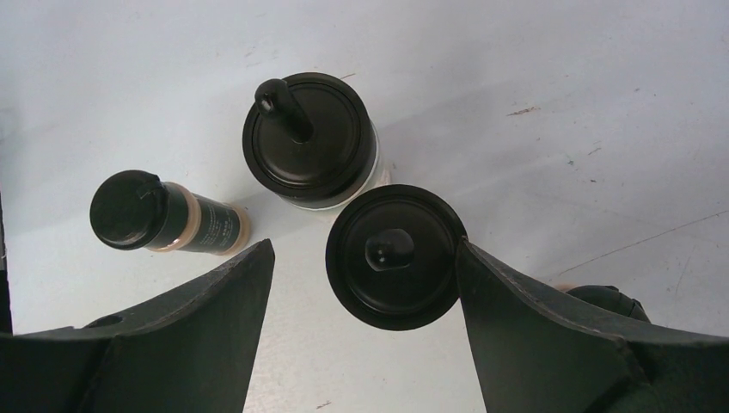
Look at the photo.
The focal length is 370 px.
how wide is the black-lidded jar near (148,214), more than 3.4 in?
no
